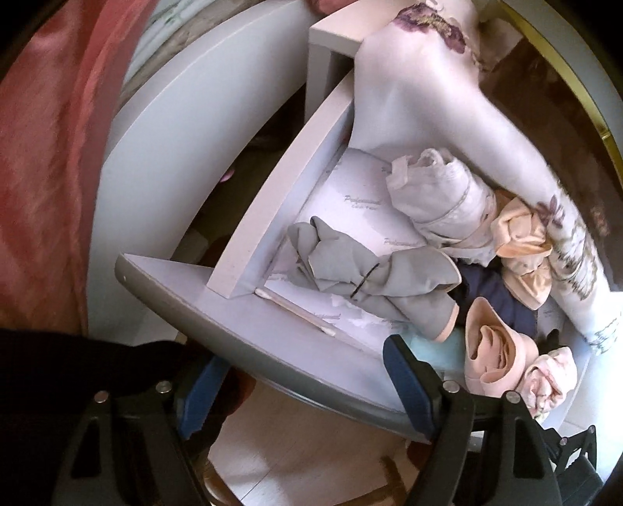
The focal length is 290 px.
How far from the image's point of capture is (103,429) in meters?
0.049

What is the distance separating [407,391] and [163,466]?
7.5cm

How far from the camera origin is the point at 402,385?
83 millimetres

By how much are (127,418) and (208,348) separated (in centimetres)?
4.0

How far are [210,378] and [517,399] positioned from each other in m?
0.103

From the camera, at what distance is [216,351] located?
0.089 m

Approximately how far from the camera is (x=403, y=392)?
8.1 cm

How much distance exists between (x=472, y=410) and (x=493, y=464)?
0.018 metres

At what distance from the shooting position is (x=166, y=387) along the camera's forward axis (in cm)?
7.0

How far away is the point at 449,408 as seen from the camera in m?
0.061

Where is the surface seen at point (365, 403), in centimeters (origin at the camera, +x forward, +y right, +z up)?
(8.8, 2.3, -4.5)

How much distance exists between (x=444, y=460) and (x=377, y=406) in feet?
0.149

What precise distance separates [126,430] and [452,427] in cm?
8.8

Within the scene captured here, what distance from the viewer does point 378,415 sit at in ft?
0.286

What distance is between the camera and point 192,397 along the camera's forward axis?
6.9 centimetres

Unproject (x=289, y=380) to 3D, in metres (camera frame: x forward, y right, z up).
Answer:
(0.089, -0.004, -0.035)

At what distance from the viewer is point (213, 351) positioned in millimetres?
89

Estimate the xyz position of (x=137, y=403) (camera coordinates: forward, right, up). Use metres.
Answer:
(0.062, -0.048, -0.036)
